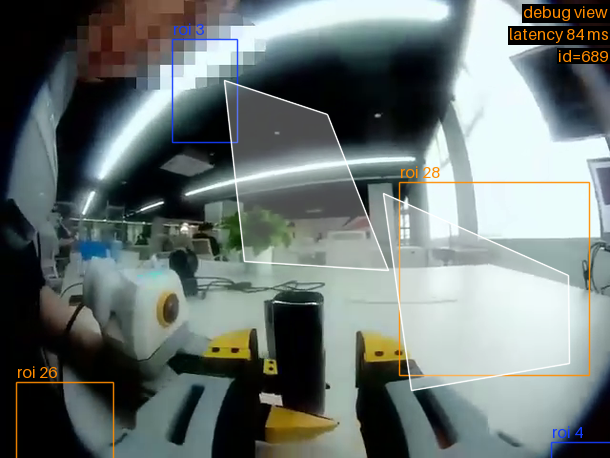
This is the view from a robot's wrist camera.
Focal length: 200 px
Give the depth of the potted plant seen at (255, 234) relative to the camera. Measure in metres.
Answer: about 0.83 m
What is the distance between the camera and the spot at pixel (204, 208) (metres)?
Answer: about 4.69 m
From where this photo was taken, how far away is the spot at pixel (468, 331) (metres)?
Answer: about 0.23 m
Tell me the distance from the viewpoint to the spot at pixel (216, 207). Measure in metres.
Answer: about 4.61 m
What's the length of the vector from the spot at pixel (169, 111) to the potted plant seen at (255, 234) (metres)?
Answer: about 2.64 m
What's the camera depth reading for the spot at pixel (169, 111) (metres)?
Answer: about 1.83 m
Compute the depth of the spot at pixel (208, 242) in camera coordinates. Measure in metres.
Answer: about 2.93 m
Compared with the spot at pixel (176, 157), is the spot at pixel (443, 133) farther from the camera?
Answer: no
